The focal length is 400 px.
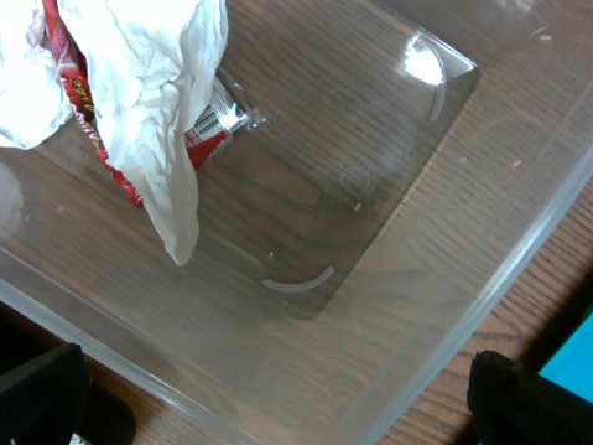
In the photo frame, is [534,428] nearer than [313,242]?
Yes

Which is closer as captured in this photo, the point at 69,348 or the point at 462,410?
the point at 69,348

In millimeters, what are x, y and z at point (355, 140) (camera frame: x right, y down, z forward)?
(30, -42, 210)

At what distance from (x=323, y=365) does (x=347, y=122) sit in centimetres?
13.4

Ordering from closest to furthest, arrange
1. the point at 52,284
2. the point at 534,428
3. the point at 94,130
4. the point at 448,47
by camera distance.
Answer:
the point at 534,428
the point at 94,130
the point at 448,47
the point at 52,284

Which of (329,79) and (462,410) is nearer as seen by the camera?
(329,79)

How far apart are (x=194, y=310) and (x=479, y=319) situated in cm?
15.7

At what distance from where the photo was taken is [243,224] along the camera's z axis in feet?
0.71

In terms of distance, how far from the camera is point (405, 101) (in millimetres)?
206

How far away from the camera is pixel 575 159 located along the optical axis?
210mm

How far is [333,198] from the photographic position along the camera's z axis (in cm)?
21.4

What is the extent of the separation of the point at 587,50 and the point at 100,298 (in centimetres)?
28.7

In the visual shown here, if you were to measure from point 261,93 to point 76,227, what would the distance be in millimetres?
127

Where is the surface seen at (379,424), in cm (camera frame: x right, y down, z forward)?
(4.8, 11.7, 23.3)

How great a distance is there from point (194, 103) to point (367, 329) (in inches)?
5.84

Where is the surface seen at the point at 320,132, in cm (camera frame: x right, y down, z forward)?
(1.2, -4.7, 20.9)

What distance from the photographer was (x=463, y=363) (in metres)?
0.23

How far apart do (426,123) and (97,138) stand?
158 mm

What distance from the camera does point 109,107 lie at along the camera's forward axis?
0.538 feet

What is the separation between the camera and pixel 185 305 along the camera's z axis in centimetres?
22.5

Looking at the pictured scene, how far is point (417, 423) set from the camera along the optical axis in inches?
9.16

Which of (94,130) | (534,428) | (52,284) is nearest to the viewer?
(534,428)

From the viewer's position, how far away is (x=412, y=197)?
0.21 m
